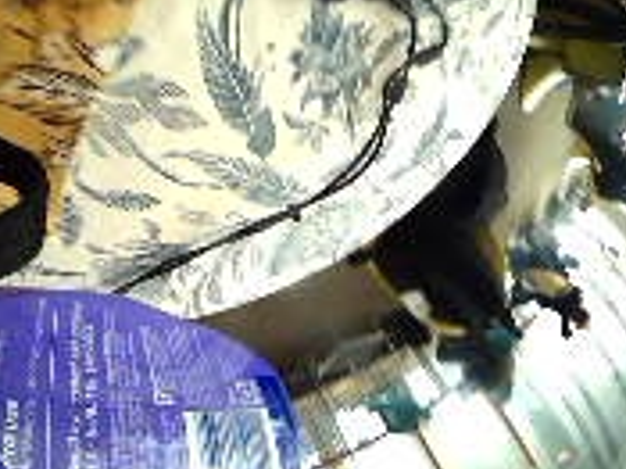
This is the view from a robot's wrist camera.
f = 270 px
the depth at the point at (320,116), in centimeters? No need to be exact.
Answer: 18 centimeters
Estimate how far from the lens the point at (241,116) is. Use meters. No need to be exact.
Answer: 0.15 meters
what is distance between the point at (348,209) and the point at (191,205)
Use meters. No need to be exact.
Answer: 0.15 meters
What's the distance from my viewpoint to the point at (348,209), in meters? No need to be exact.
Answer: 0.27 meters
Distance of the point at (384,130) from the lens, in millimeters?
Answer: 216 millimeters
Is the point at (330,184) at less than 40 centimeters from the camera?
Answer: Yes
